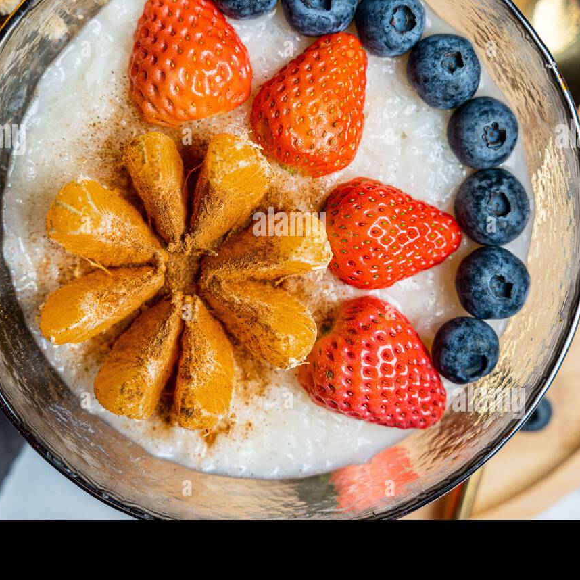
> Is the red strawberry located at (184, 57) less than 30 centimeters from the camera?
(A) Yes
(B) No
(A)
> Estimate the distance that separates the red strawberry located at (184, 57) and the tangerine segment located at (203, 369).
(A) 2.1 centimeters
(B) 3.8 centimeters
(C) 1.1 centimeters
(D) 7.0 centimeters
(D)
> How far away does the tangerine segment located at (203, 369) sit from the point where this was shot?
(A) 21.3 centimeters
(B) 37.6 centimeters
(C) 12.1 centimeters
(A)
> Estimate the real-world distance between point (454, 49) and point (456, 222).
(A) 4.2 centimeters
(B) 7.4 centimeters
(A)
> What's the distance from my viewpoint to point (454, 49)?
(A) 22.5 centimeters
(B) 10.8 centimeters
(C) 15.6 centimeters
(A)
